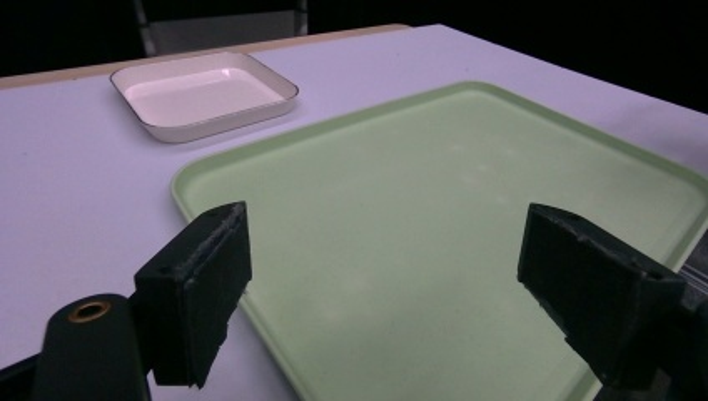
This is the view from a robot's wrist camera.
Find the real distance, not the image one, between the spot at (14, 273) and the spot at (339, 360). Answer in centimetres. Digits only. 19.0
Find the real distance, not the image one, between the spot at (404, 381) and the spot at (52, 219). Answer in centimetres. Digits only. 24.2
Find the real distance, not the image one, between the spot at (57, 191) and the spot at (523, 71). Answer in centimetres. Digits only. 56.3
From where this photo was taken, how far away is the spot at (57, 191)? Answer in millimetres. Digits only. 257
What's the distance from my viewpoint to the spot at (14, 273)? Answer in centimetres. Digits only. 20.3
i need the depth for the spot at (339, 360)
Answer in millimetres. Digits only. 176
